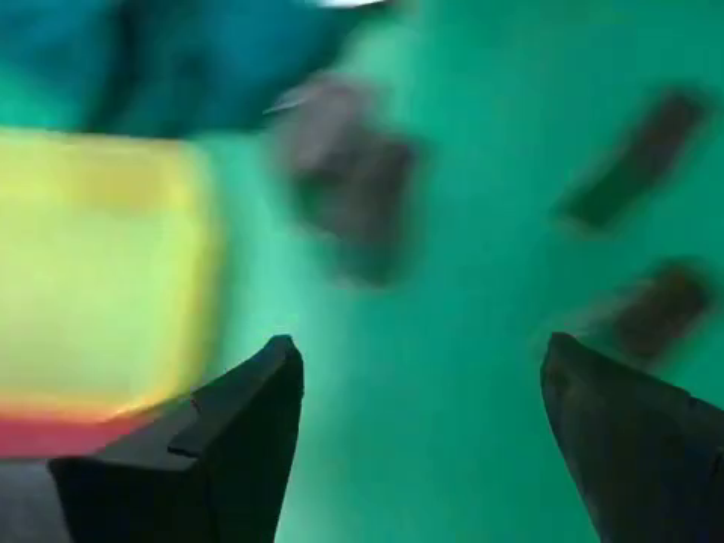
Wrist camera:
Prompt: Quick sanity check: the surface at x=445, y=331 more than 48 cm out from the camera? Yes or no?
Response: No

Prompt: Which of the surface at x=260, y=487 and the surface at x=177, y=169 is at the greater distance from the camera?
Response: The surface at x=177, y=169

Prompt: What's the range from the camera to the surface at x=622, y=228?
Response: 31.3 cm

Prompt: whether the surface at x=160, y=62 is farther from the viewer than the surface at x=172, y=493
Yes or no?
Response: Yes

